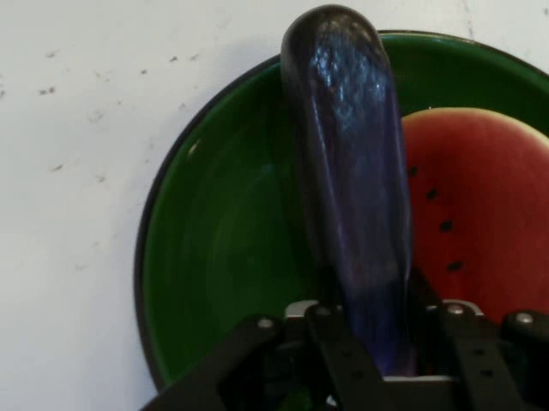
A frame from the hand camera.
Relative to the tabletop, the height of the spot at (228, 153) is 21 mm.
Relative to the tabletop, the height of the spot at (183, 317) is 19 mm.
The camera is 244 mm above the tabletop.
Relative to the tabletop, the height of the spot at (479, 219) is 35 mm.
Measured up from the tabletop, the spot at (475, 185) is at 40 mm.
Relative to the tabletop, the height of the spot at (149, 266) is 29 mm.
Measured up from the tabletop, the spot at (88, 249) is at 0 mm.
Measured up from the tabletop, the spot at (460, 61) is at 25 mm.
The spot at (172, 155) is 35 mm above the tabletop.
